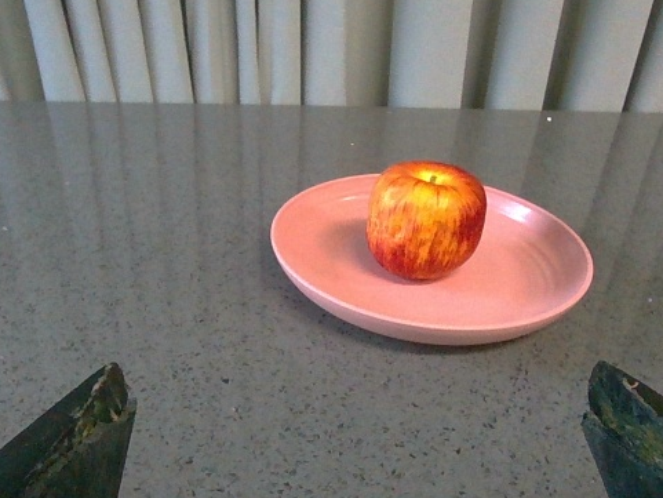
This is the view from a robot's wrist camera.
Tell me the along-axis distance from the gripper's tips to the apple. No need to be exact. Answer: About 19 cm, forward only.
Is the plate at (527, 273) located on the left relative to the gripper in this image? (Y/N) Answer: N
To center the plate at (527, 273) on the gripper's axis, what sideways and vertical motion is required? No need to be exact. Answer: It's 14 cm to the right and 12 cm down in the gripper's frame.
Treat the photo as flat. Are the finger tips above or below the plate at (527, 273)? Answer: The finger tips appear below the plate at (527, 273) in the photo.
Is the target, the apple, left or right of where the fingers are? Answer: Right, judging by the image.
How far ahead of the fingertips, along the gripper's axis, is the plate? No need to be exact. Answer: I'd say 22 cm.
